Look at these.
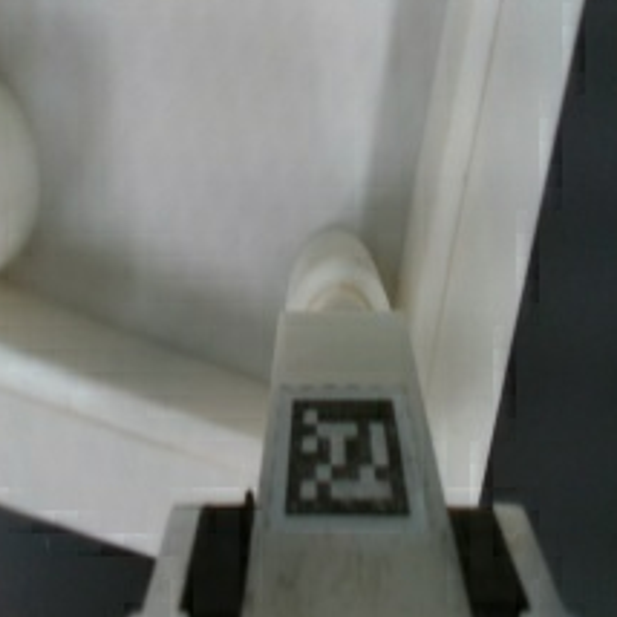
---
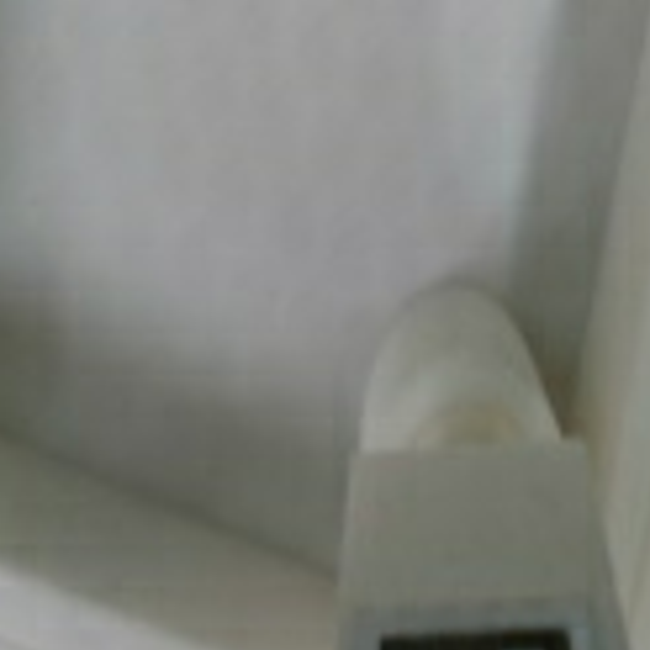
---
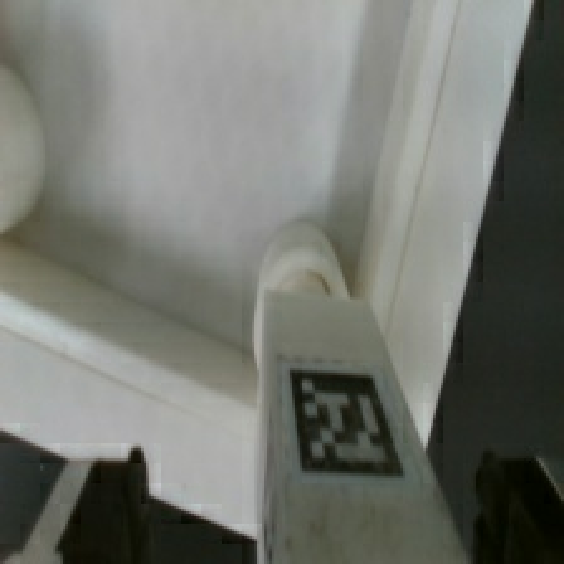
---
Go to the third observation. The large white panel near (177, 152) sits 14.6 cm from the camera.
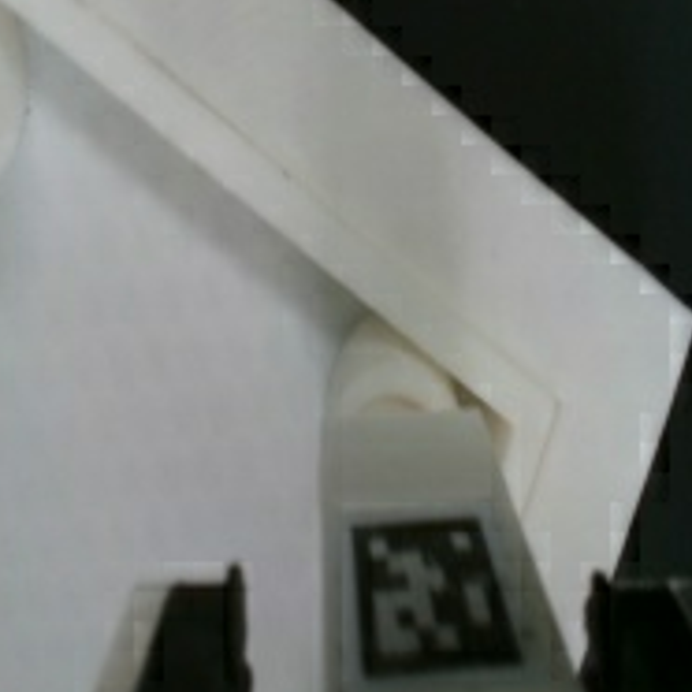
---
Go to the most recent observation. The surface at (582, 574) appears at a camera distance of 12.3 cm.
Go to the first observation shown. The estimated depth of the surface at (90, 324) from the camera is 15.2 cm.
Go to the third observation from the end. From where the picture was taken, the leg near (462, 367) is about 11.9 cm away.
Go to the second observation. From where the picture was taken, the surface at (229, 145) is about 14.1 cm away.
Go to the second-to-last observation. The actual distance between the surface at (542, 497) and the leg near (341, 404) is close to 3.8 cm.
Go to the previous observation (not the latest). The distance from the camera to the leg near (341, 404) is 8.7 cm.
